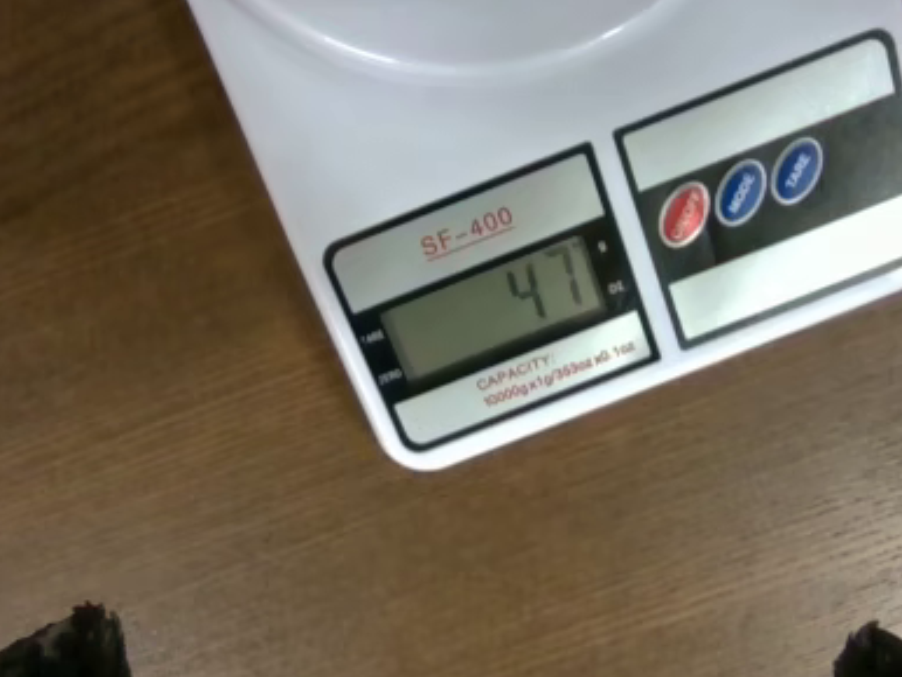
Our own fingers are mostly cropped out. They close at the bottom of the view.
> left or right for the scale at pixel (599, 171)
right
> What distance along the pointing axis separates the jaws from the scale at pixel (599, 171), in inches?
around 4.4 in
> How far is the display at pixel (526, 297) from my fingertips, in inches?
around 4.2 in
